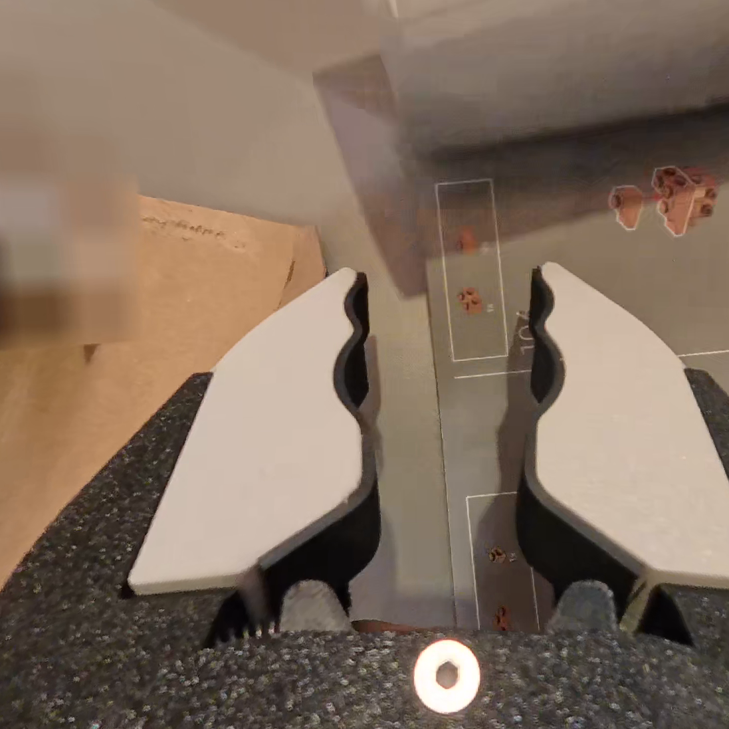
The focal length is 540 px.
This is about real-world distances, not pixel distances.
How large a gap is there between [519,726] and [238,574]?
0.035 meters

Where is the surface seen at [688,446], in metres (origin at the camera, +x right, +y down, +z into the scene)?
(0.047, 0.012, 0.073)

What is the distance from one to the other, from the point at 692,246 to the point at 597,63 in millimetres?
69

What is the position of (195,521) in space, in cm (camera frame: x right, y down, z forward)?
(-2.0, 1.9, 7.5)

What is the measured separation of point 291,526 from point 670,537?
1.85 inches

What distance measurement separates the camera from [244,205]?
19.3 cm

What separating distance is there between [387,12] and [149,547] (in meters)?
0.103

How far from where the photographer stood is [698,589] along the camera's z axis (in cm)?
5.8

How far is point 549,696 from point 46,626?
0.173ft

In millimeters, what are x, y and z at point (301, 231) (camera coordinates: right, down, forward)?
(-20, -46, 184)

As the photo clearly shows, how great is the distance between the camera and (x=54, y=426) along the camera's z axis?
18.9 cm

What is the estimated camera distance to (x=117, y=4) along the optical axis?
214mm

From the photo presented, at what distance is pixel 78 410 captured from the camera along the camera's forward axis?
0.620ft

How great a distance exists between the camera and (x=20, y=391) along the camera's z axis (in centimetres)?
19.3

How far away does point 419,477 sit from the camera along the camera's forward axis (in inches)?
6.63

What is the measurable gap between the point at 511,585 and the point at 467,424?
4.8cm

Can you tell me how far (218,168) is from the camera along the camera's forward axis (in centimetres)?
19.7

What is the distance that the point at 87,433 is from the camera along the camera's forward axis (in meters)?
0.187
